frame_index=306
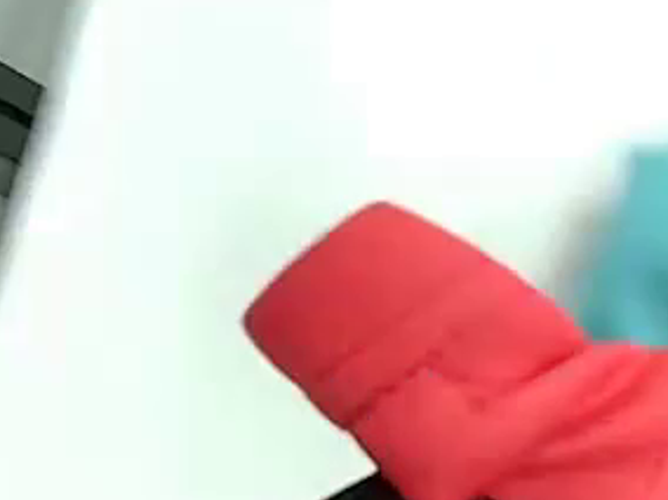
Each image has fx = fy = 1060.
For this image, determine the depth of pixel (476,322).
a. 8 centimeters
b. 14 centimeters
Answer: b. 14 centimeters
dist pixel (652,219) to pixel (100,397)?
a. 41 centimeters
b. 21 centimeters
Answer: b. 21 centimeters
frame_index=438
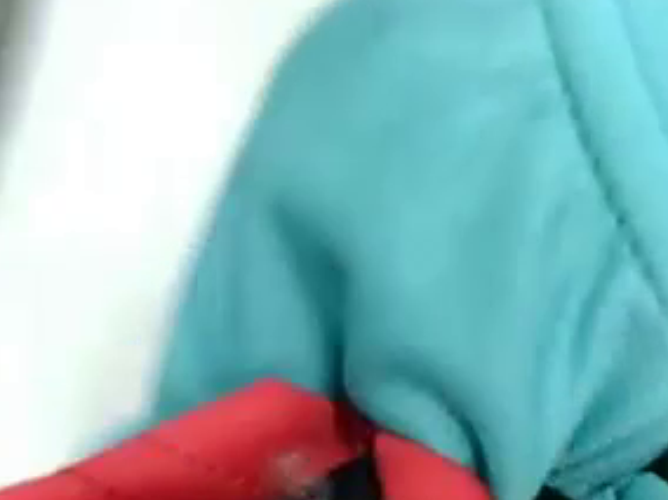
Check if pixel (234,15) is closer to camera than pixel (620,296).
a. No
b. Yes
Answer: a. No
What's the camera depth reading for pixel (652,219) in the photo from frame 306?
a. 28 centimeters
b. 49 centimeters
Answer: a. 28 centimeters
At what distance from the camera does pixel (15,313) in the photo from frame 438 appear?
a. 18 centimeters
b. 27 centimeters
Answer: b. 27 centimeters
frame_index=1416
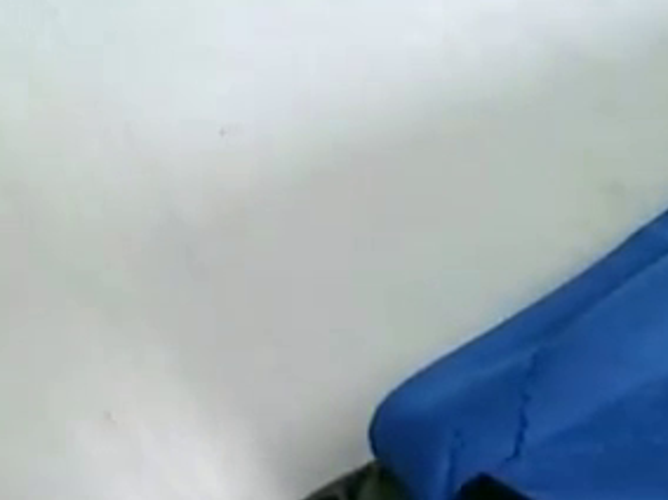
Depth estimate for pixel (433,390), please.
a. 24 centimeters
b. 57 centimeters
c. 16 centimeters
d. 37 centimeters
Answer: c. 16 centimeters
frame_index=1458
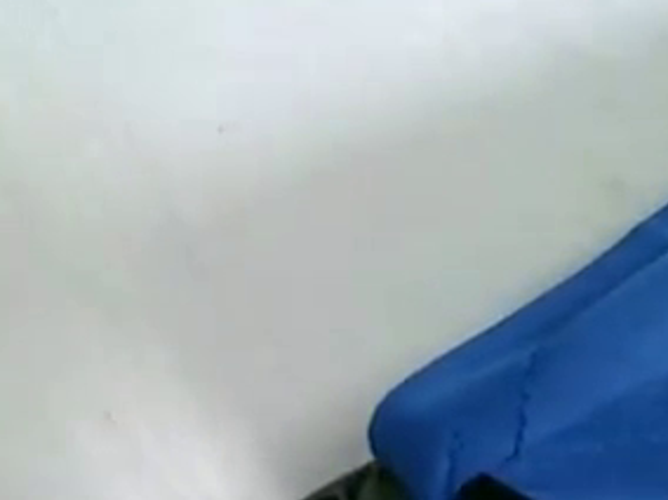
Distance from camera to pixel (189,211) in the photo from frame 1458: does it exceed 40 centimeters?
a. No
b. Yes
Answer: a. No
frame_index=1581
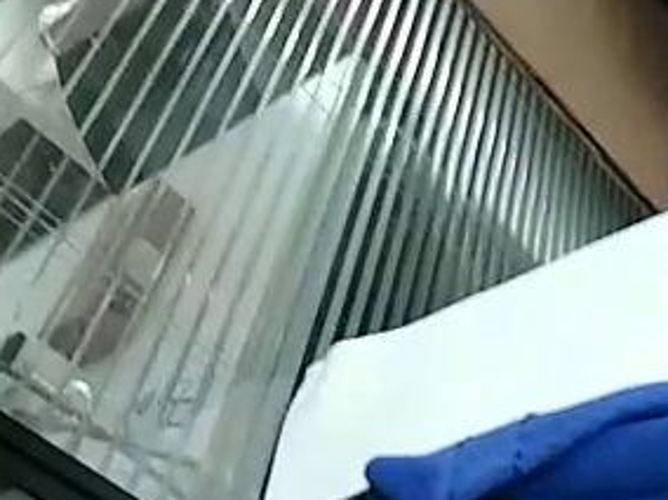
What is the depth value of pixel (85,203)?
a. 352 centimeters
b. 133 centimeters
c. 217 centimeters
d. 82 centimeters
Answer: d. 82 centimeters
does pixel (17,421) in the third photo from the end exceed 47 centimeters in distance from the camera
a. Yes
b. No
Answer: b. No
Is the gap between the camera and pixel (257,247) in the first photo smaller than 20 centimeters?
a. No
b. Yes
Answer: a. No
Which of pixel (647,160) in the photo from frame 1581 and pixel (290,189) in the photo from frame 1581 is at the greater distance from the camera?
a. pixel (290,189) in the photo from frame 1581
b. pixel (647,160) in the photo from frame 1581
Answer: b. pixel (647,160) in the photo from frame 1581
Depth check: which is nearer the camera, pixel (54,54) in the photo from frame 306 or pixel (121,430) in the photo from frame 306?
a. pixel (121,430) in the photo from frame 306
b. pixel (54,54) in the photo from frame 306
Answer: a. pixel (121,430) in the photo from frame 306
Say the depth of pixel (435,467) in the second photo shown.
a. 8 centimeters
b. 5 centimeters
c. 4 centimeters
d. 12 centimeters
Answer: d. 12 centimeters
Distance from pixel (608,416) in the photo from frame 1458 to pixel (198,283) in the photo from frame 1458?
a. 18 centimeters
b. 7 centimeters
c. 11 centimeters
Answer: b. 7 centimeters
